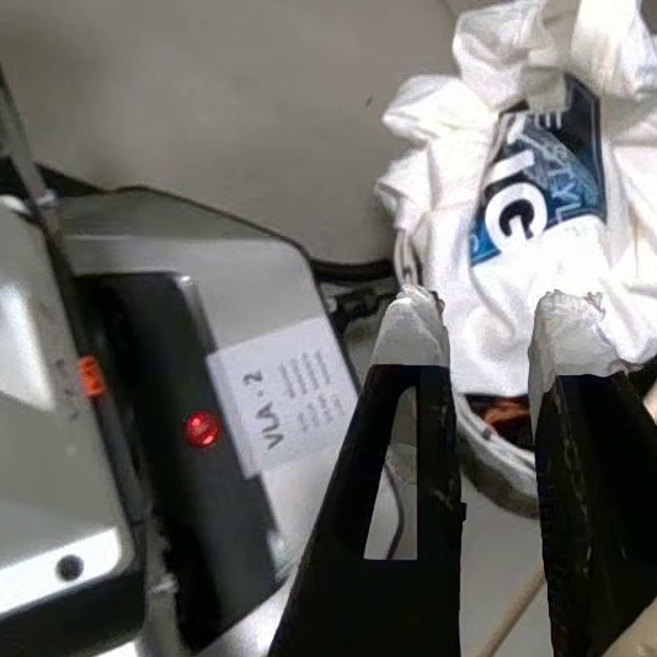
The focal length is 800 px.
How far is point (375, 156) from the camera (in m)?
0.96
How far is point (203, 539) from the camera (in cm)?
59.5
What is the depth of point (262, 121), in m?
0.96
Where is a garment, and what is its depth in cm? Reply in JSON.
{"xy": [562, 188], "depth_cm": 53.8}
